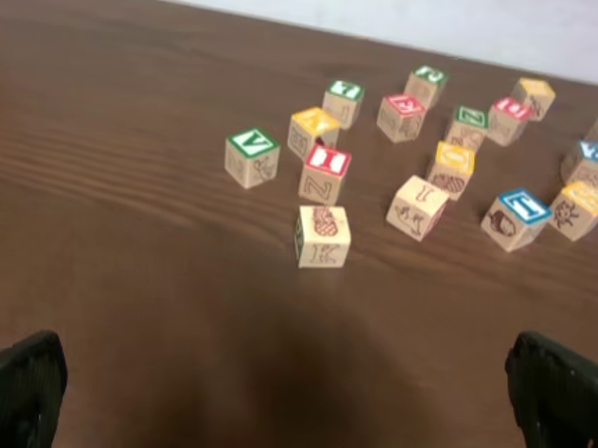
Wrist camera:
If a hook dragged the block at column 420, row 199 horizontally until it lined up with the picture's centre, would it move left or right?
Left
Someone behind the camera is looking at the cube at column 253, row 149. Which way should they turn their head to see the block at column 420, row 199, right or left?
Right
